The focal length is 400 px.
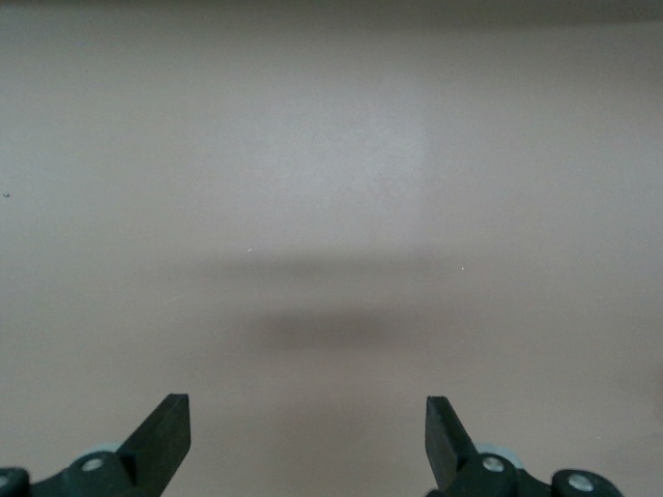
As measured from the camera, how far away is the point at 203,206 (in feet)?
1.67

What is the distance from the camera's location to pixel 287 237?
1.689 feet

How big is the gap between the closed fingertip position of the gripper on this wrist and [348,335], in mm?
371

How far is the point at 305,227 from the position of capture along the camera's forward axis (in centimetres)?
51.3

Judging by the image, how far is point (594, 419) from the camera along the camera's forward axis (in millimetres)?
545

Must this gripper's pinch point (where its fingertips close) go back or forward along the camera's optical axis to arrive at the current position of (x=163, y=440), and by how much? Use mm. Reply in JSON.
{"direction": "back", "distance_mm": 37}

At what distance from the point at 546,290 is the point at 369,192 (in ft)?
0.87

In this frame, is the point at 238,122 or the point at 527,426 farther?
the point at 527,426

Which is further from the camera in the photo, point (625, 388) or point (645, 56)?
point (625, 388)

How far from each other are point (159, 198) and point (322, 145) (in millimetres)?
218

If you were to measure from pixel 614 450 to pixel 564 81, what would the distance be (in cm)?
50.0

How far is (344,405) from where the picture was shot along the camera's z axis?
542 millimetres

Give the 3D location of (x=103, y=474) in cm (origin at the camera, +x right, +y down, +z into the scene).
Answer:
(-5.8, 5.5, 9.9)

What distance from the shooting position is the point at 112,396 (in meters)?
0.54

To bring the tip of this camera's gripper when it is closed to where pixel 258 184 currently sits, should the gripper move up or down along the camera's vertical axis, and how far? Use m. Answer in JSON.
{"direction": "up", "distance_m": 0.148}

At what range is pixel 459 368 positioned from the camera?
0.54 m

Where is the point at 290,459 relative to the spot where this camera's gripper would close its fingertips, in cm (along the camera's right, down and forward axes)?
(-5.1, 22.3, 38.8)

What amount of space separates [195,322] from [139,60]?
33.5 cm

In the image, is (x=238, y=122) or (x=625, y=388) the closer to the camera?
(x=238, y=122)

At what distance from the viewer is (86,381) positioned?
538 millimetres

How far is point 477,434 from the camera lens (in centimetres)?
54.7

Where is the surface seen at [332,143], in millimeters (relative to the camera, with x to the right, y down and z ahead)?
(-3, -137, 500)

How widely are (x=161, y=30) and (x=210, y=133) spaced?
0.13 m

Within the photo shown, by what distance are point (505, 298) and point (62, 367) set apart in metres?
0.60

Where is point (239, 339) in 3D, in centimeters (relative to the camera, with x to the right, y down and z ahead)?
(-12.6, 11.4, 53.1)
